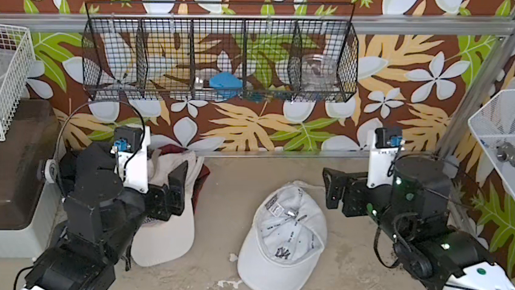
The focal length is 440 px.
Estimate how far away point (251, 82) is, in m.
1.095
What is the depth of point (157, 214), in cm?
64.8
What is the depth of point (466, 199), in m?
1.175
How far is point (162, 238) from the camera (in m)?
1.018
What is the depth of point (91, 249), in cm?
53.5
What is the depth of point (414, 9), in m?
0.947
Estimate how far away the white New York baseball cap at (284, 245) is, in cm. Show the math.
True size ≈ 17.1 cm
Edges: (248, 234), (321, 256)
Size in pixels = √((321 - 248)² + (256 - 234)²) = 76 px
Distance = focal length · true size / size in pixels = 440 · 17.1 / 76 = 99.0 cm
